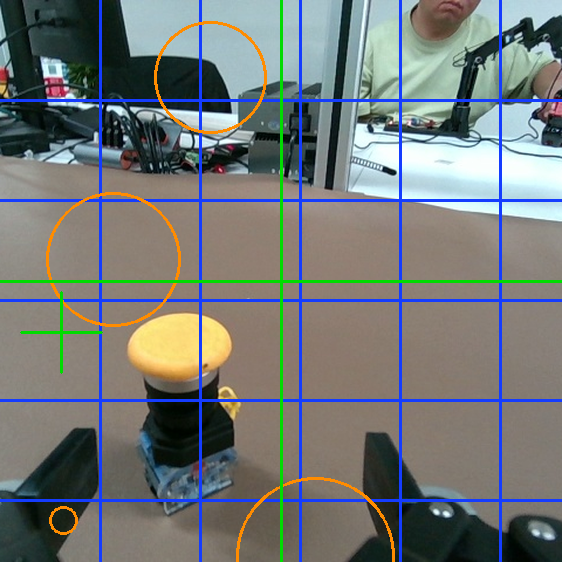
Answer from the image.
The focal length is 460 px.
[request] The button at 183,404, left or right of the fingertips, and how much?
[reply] left: 18 mm
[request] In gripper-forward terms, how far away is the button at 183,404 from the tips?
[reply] 5 mm
